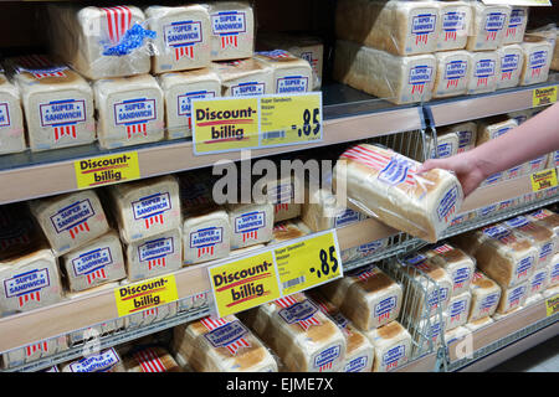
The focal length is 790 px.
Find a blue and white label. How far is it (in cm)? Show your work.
Location: (62, 112)
Edges: (40, 114), (85, 109)
Apparent size = √((85 − 40)² + (114 − 109)²) = 45 px
Actual size ≈ 6.5 cm
Depth = focal length × actual size / apparent size = 790 × 6.5 / 45 = 114.1 cm
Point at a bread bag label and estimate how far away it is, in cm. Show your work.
Location: (96, 362)
Edges: (70, 369), (117, 357)
Apparent size = √((117 − 70)² + (369 − 357)²) = 49 px
Actual size ≈ 8.0 cm
Depth = focal length × actual size / apparent size = 790 × 8.0 / 49 = 129.0 cm
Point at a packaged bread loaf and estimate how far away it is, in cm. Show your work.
Location: (400, 191)
Edges: (338, 161), (452, 216)
Apparent size = √((452 − 338)² + (216 − 161)²) = 127 px
Actual size ≈ 21.0 cm
Depth = focal length × actual size / apparent size = 790 × 21.0 / 127 = 130.6 cm
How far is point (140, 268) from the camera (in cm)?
126.7
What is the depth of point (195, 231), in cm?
129.4
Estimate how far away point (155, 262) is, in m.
1.274
